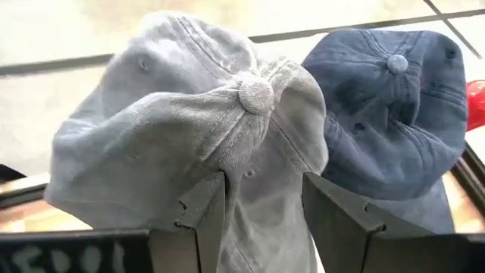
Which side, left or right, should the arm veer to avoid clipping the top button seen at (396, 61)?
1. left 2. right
1. left

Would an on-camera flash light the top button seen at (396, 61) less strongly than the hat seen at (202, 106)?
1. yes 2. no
1. yes

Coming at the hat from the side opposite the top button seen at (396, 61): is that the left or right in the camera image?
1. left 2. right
1. left

